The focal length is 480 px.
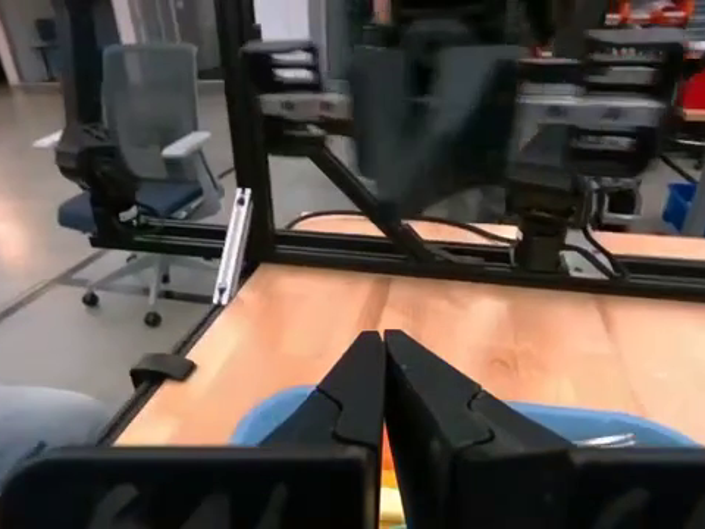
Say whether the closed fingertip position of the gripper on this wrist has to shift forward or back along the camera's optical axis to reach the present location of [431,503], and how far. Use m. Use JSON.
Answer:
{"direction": "back", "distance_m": 0.039}

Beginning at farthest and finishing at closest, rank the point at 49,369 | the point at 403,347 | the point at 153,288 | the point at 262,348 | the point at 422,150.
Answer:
the point at 153,288
the point at 49,369
the point at 262,348
the point at 422,150
the point at 403,347

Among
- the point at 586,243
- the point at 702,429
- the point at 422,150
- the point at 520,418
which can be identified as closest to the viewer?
the point at 520,418

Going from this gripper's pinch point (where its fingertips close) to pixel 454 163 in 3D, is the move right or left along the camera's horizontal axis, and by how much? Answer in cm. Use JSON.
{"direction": "right", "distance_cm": 3.4}

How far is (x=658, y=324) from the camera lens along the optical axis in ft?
1.683

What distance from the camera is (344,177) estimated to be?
0.562 meters

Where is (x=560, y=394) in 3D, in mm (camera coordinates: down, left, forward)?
(114, -182, 424)

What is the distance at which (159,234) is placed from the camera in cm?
69.8

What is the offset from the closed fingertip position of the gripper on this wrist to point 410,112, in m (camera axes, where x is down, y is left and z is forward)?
(-0.076, -0.016, 0.070)

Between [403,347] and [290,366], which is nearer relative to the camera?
[403,347]

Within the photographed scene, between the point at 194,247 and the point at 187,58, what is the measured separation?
163.3 centimetres

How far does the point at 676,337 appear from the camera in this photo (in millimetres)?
492

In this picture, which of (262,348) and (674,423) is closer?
(674,423)

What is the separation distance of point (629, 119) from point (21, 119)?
6.319 m

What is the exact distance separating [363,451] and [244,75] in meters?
0.561

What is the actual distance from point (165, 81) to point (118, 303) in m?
0.982

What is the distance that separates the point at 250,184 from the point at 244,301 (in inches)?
5.84

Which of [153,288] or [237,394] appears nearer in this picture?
[237,394]

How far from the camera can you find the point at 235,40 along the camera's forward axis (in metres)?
0.518

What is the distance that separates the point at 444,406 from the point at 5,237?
3330 mm

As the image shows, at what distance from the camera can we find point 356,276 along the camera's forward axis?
615mm

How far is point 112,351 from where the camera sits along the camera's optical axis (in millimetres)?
1735

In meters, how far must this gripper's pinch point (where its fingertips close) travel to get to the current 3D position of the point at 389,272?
0.509

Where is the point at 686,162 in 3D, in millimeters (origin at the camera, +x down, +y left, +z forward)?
(-716, -2339, 3414)

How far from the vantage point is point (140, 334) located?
183.4cm

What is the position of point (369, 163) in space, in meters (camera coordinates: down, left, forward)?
(-0.036, -0.006, 0.173)

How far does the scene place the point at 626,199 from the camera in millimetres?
2047
